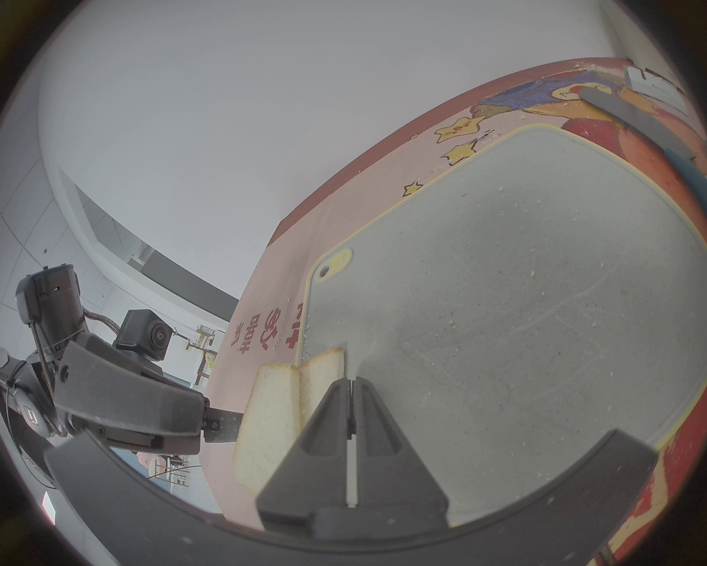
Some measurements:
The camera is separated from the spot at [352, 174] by 0.304 m.
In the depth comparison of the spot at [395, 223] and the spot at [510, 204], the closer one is the spot at [510, 204].
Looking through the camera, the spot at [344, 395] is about 0.076 m away.
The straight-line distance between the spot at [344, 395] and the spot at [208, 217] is 0.740 m.
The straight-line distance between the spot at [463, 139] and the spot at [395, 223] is 0.124 m.
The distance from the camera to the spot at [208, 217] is 0.549 m.
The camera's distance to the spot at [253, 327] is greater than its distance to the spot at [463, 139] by 0.103 m.
